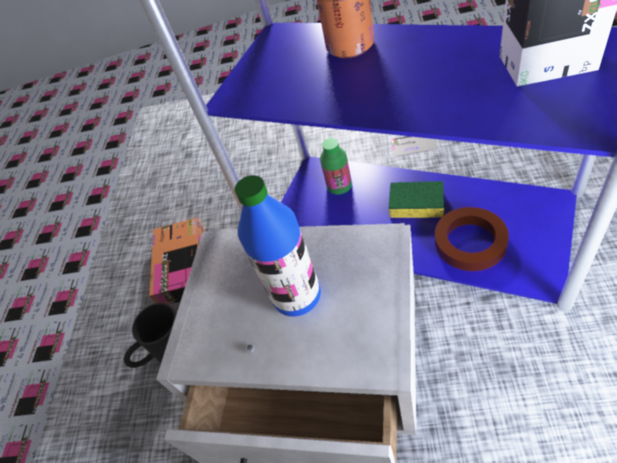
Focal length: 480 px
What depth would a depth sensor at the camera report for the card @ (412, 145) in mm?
about 986 mm
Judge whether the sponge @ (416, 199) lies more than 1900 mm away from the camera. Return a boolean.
false
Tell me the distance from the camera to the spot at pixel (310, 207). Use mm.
about 932 mm
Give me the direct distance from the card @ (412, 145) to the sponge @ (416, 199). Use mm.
about 183 mm
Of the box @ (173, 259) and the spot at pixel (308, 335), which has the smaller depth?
the spot at pixel (308, 335)
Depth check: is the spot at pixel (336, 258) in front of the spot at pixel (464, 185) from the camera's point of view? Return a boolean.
true
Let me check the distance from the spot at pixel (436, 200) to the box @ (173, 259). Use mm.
about 480 mm
